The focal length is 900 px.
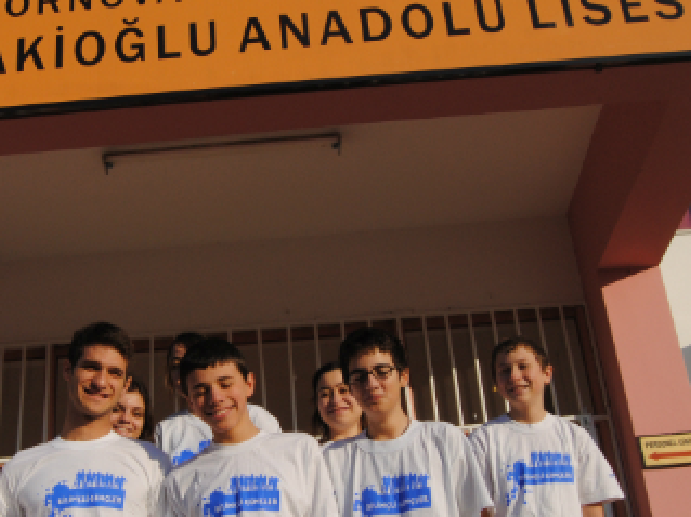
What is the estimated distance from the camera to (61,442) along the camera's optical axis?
2.54 m

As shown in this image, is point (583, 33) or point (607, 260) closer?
point (583, 33)

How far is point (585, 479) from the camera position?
127 inches

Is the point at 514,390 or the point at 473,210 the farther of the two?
the point at 473,210

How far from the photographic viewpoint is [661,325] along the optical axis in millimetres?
4732

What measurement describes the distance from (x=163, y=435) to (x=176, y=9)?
1.64m

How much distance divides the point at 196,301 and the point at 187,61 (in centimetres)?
190

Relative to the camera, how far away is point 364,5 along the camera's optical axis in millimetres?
3532

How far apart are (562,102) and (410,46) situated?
658mm

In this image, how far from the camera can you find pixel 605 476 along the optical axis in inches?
127

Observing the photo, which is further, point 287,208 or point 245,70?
point 287,208

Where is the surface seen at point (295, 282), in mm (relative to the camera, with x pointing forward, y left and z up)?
(5090, 284, -135)

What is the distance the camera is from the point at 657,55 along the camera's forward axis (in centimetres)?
347

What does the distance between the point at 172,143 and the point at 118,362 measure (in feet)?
6.57

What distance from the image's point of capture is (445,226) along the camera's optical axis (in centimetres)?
526

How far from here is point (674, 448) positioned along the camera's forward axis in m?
4.46

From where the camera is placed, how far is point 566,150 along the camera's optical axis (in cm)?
477

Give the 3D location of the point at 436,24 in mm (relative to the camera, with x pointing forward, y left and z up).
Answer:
(3506, -330, 871)

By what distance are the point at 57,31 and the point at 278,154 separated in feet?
4.61

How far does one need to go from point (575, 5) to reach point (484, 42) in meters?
0.39

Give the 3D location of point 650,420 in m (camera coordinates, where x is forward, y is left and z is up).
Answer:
(4.54, -1.46, -0.79)
